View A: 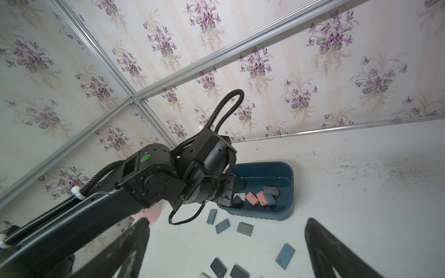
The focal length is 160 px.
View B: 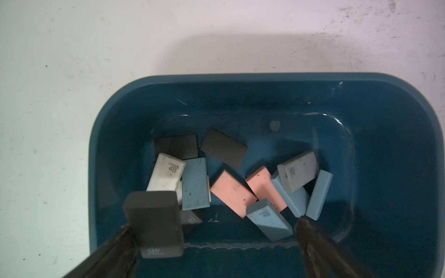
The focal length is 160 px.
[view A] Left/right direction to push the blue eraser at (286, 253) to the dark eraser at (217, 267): left.
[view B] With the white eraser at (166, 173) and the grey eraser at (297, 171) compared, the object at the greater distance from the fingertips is the grey eraser.
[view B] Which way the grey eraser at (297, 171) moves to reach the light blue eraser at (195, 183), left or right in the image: left.
